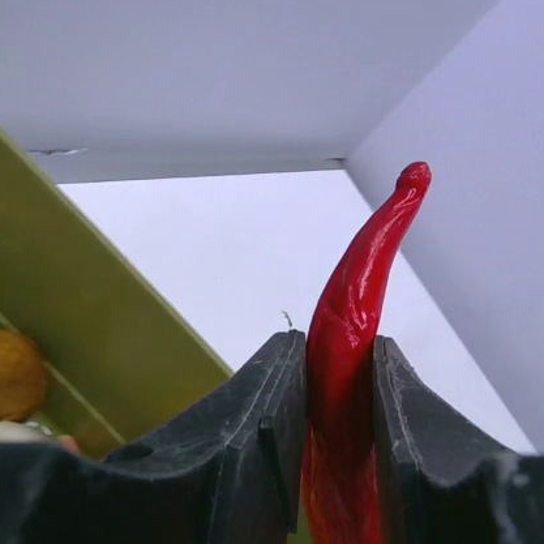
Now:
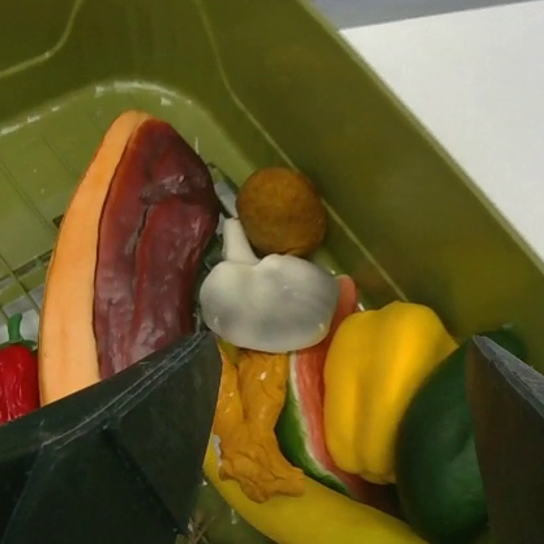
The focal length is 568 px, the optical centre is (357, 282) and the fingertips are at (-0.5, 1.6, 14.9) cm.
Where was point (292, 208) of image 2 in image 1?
[16, 372]
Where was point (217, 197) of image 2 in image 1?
out of view
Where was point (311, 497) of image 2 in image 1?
out of view
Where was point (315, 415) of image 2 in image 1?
out of view
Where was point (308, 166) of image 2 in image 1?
[31, 327]
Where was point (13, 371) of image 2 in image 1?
out of view
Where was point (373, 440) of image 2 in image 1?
out of view
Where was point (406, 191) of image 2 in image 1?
[135, 347]
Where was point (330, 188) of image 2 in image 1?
[56, 349]
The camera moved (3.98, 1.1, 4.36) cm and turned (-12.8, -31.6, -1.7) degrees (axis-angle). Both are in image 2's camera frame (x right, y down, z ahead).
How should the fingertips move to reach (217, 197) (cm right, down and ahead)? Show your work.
Match in image 1: out of view, so can't triangulate
Estimated depth ≈ 35.7 cm
Right of the camera = (x - centre x) * depth / focal length = (217 - 357) * 35.7 / 568 = -8.8 cm
Down from the camera = (y - centre y) * depth / focal length = (197 - 282) * 35.7 / 568 = -5.3 cm
Offset = (right, down, depth) - fingertips = (-8.8, -5.3, 35.7) - (-0.5, 1.6, 14.9) = (-8.3, -6.9, 20.8) cm
If I closed now, would that point be between the fingertips? no
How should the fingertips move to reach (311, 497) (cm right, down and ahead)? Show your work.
Match in image 1: out of view, so can't triangulate
Estimated depth ≈ 26.9 cm
Right of the camera = (x - centre x) * depth / focal length = (311 - 357) * 26.9 / 568 = -2.2 cm
Down from the camera = (y - centre y) * depth / focal length = (497 - 282) * 26.9 / 568 = 10.2 cm
Offset = (right, down, depth) - fingertips = (-2.2, 10.2, 26.9) - (-0.5, 1.6, 14.9) = (-1.7, 8.6, 12.0) cm
If I closed now, would that point be between the fingertips? no
